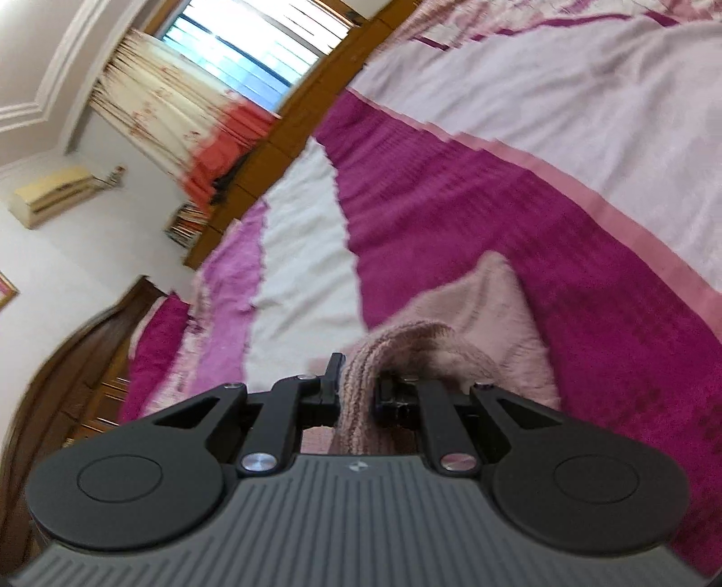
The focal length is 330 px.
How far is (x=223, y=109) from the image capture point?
2152mm

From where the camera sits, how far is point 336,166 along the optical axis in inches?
29.40

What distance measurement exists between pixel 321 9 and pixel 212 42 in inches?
37.41

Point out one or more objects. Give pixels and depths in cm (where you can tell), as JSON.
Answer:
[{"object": "window", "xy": [253, 50]}, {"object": "wooden headboard", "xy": [77, 361], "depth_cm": 119.3}]

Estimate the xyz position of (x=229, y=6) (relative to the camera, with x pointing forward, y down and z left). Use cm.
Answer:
(196.9, -231.6, 110.0)

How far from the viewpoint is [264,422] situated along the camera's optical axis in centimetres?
7.0

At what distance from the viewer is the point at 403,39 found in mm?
720

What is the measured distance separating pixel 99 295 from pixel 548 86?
227.1 centimetres

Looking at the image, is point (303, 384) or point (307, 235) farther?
point (307, 235)

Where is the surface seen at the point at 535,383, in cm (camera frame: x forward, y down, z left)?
(12.1, 4.2, -7.2)

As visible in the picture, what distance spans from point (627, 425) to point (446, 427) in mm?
84

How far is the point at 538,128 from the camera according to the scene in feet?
0.696

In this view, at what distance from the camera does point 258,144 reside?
7.344 feet

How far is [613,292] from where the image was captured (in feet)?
0.385

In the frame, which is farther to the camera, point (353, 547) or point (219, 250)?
point (219, 250)

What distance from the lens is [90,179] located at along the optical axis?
203.7 centimetres

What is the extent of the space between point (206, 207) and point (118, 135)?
4.020 ft

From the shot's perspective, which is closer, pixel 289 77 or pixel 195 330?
pixel 195 330
